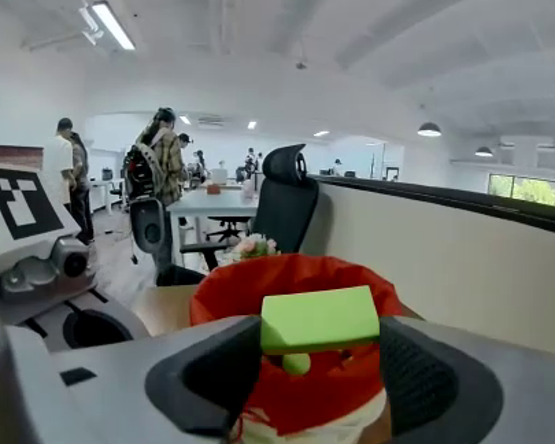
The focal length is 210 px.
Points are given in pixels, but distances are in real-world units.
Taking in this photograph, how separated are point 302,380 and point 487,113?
630.6 cm

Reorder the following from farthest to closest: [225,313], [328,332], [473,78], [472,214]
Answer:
1. [473,78]
2. [472,214]
3. [225,313]
4. [328,332]

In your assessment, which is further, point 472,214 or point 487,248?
point 472,214

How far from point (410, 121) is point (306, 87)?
2868mm

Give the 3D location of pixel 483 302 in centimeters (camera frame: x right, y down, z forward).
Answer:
(34.5, 14.7, 23.7)

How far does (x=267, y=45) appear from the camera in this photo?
10.566 feet

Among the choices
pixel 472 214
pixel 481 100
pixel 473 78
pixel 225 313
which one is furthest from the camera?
pixel 481 100

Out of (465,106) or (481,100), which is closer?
(481,100)

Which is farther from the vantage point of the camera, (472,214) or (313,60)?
(313,60)

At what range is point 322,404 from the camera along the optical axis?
94 millimetres

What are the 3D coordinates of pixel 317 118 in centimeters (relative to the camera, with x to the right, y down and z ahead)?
(81.5, -229.8, 421.9)

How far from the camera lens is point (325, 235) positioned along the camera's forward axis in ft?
2.76

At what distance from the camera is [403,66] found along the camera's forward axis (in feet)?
9.98

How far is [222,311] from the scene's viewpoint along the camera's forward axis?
0.20 m

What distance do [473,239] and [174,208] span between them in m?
1.65

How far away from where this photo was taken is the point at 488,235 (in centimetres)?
23.4

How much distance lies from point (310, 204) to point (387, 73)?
466.3 centimetres

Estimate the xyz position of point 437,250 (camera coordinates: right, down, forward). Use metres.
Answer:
(0.319, 0.061, 0.338)

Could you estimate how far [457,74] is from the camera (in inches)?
102.24

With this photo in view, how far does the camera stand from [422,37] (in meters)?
2.16

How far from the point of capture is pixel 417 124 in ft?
14.02

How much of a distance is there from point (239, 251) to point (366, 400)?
0.78 metres

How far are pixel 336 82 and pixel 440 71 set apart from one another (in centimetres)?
226.7
